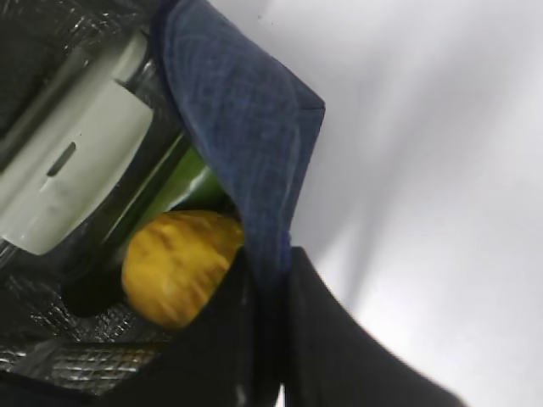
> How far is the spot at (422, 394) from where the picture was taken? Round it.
~6 cm
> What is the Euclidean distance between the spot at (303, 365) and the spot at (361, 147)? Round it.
~21 cm
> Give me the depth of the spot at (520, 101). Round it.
~25 cm
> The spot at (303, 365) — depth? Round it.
~7 cm
